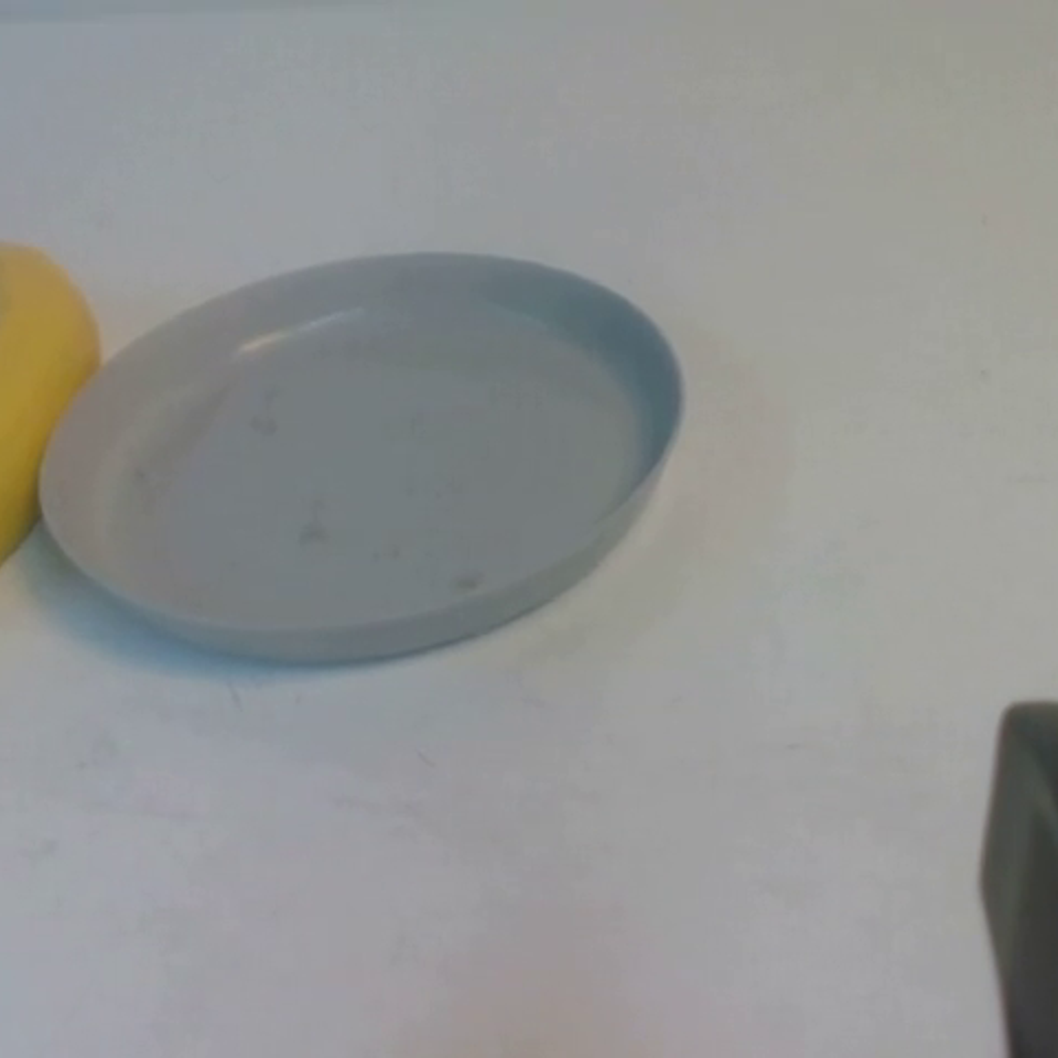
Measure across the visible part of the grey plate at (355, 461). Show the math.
Real size ≈ 18.9 cm
Opposite edges: (45, 518), (679, 399)
Size in pixels = sqrt((679 - 45)^2 + (518 - 399)^2) = 645 px
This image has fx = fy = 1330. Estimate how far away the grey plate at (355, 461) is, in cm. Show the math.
Distance = focal length * real size / size in pixels = 1330 * 18.9 / 645 = 39.0 cm
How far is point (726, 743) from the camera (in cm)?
32.0
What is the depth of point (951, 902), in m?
0.28
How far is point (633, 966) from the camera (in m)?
0.28
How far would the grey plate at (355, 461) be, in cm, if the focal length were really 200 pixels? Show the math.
Distance = focal length * real size / size in pixels = 200 * 18.9 / 645 = 5.9 cm
